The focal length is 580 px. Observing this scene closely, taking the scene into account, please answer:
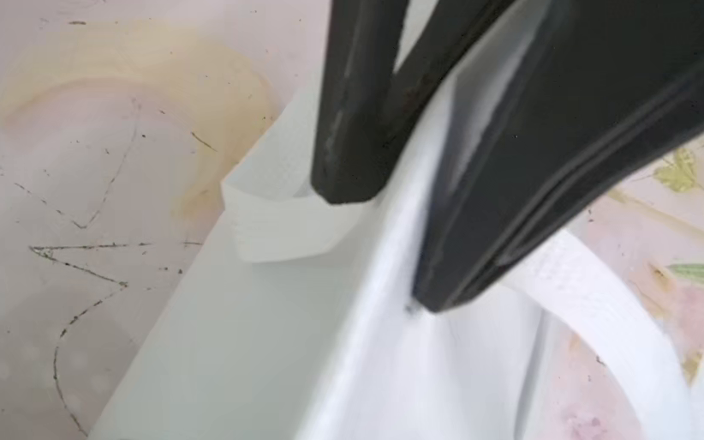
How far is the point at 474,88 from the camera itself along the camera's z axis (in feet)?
0.328

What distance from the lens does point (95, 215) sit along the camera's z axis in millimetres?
320

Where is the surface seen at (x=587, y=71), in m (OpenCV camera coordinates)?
(0.026, -0.015, 0.061)

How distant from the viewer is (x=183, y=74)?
38.1 centimetres

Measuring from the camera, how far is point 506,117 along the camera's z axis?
7.2 cm

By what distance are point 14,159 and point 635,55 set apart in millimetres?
344

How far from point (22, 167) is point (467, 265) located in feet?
1.020

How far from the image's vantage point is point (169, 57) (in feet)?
1.266

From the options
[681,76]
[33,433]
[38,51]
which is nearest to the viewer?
[681,76]

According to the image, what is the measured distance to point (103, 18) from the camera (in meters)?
0.394

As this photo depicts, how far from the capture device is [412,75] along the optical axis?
0.108m

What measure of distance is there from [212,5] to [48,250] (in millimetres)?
200

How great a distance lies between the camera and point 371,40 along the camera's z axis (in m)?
0.088

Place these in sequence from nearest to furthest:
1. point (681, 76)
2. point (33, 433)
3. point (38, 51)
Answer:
point (681, 76), point (33, 433), point (38, 51)

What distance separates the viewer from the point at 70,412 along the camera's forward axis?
0.268 meters

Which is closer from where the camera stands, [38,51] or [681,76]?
[681,76]

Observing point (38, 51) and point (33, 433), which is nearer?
point (33, 433)

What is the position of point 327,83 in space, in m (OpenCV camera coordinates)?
(-0.003, -0.021, 0.095)

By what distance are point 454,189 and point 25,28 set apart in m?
0.378

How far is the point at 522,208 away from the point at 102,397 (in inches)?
9.92

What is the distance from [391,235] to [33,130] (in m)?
0.311

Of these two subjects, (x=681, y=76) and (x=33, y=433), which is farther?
(x=33, y=433)

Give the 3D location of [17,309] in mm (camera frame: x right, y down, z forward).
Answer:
(-156, 39, 289)
